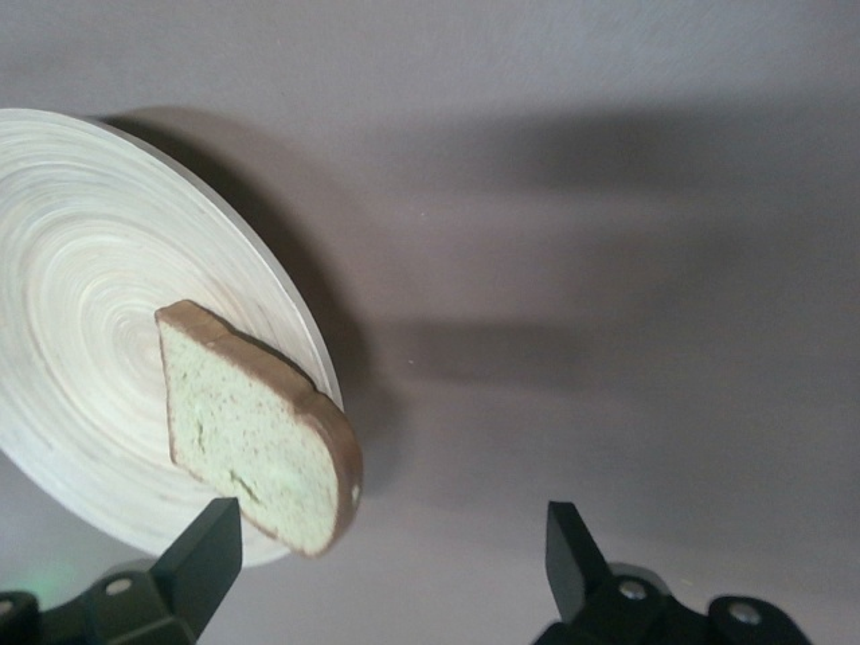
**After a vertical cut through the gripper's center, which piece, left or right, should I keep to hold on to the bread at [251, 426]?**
left

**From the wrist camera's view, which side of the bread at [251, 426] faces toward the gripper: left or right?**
right

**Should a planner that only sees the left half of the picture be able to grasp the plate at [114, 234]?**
yes

